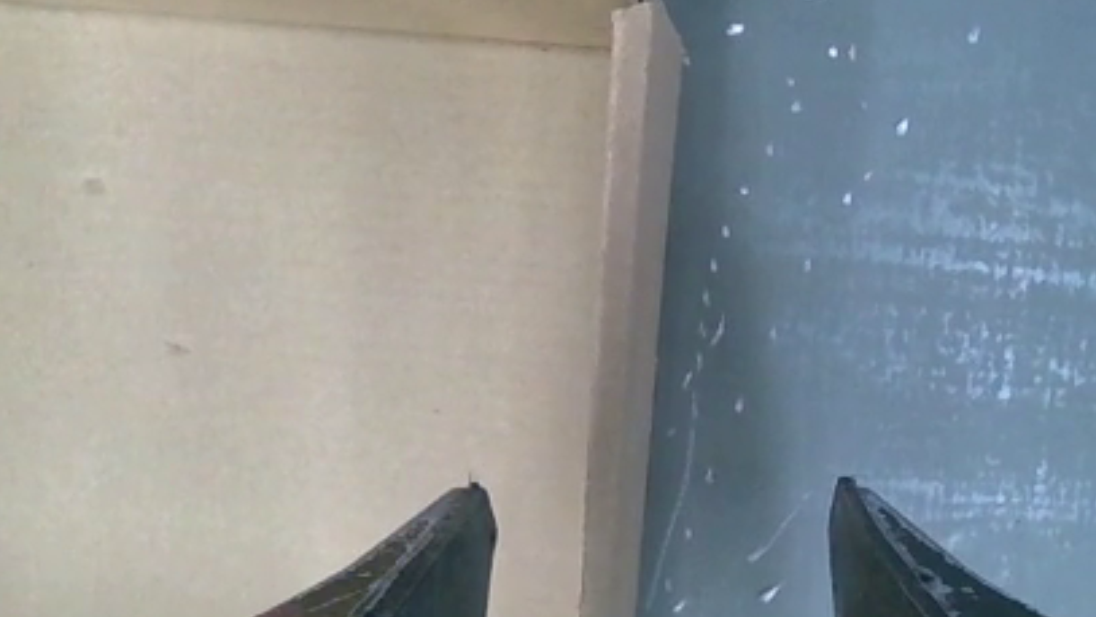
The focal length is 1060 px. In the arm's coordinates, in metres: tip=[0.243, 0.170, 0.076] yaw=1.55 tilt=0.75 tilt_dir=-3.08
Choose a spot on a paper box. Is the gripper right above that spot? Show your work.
Paper box: at (251, 60)
Going straight down, the gripper lands at: (688, 426)
Offset right in the image: about -0.085 m
Offset up in the image: about 0.071 m
Image right, in the arm's axes = (cos(yaw), sin(yaw)) = (cos(1.55), sin(1.55)) = (0.021, 1.000)
Image up, in the arm's axes = (-sin(yaw), cos(yaw)) = (-1.000, 0.021)
Move = offset right * image right + offset up * image up = -0.085 * (0.021, 1.000) + 0.071 * (-1.000, 0.021) = (-0.073, -0.084) m
Goal = tip + move = (0.243, 0.170) + (-0.073, -0.084) = (0.170, 0.086) m
Distance to move = sqrt((-0.073)^2 + (-0.084)^2) = 0.111 m
Lined up (within 0.02 m)? 0.111 >= 0.02, so no
